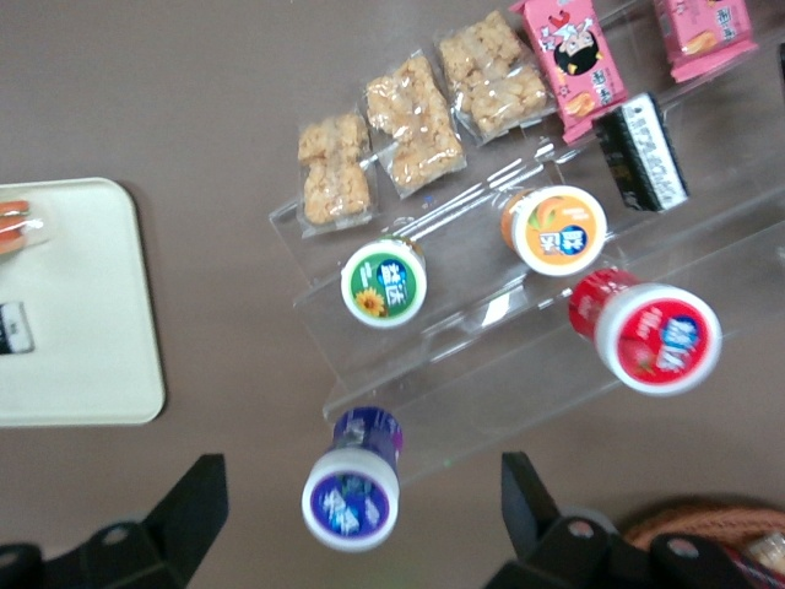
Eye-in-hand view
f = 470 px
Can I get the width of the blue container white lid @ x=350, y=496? 5.4 centimeters.
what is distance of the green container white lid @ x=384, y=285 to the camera 30.1 centimeters.
